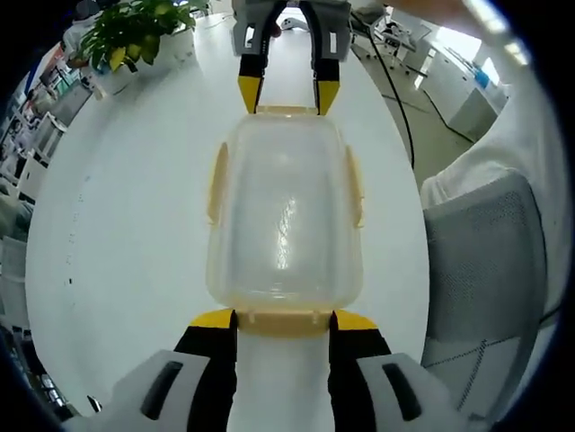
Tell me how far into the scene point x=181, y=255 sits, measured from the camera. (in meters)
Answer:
0.195 meters.
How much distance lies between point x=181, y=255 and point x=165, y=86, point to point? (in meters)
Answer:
0.430 meters.
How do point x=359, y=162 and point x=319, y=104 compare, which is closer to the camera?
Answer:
Point x=319, y=104.
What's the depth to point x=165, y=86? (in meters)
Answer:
0.310 meters.
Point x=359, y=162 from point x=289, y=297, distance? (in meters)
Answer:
0.192 meters.
